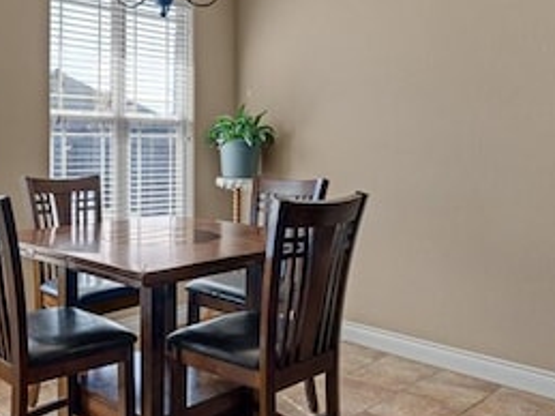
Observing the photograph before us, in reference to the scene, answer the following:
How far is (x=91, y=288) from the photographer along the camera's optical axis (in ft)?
10.2

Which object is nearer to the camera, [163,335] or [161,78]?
[163,335]

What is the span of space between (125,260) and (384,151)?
245 centimetres

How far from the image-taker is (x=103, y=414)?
99.7 inches

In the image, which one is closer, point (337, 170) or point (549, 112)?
point (549, 112)

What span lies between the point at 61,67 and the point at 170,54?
3.21ft

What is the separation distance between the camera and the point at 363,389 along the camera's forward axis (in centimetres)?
372

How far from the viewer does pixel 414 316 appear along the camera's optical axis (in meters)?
4.26

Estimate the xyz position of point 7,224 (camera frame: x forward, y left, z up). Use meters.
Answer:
(1.93, 0.84, -0.05)

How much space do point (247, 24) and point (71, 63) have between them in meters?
1.56

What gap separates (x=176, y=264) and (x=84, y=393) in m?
0.83

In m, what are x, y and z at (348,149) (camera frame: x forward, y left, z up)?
(4.47, -0.45, 0.41)

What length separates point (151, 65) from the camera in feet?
14.6

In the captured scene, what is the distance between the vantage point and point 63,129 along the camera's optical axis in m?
3.87

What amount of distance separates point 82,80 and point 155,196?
1.04 meters

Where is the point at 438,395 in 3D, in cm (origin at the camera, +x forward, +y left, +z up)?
(370, -81, -96)

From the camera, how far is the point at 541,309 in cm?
379

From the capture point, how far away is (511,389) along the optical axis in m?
3.86

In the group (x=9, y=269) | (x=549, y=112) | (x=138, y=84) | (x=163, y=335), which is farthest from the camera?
(x=138, y=84)

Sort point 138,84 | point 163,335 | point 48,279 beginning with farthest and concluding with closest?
point 138,84, point 48,279, point 163,335

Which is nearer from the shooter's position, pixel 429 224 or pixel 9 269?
pixel 9 269

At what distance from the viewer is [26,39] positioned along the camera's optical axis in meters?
3.56

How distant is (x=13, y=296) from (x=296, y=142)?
2.99 meters
